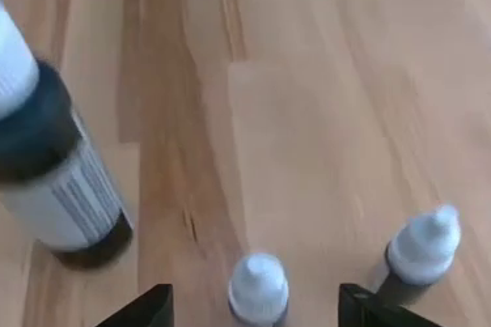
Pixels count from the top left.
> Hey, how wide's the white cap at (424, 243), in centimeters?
Approx. 1.6cm.
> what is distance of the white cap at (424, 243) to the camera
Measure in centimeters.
Approx. 11.8cm.
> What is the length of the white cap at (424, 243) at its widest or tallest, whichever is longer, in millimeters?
Approx. 26mm.
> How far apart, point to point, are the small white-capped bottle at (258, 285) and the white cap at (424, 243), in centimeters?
Approx. 4.9cm.
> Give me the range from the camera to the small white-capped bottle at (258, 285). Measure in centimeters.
Approx. 11.1cm.
